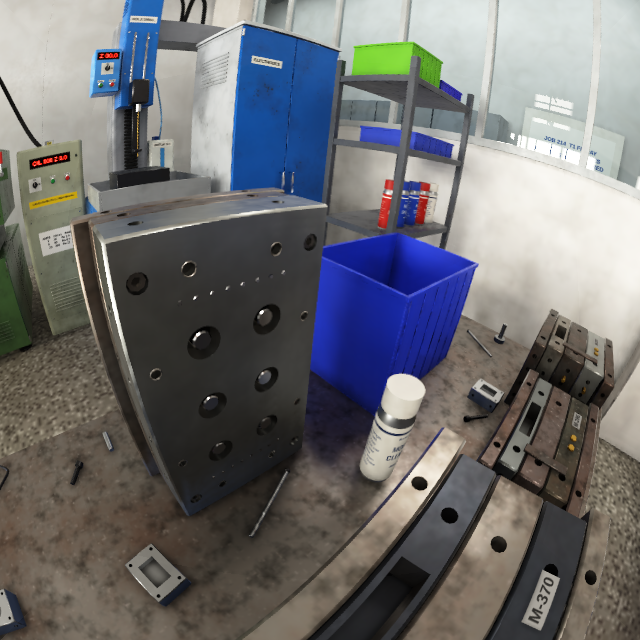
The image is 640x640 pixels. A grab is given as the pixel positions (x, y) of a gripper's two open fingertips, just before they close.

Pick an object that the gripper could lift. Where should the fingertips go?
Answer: [[141, 592], [178, 561]]

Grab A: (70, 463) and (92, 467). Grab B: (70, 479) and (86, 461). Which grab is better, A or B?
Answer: A

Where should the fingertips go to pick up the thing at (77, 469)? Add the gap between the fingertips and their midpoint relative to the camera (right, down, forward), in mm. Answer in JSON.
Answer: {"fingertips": [[69, 466], [88, 474]], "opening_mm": 52, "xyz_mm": [-461, 288, 466]}

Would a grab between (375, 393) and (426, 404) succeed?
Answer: Yes

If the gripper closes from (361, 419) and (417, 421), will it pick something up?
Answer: No

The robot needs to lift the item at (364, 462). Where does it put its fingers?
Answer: [[376, 394], [425, 410]]

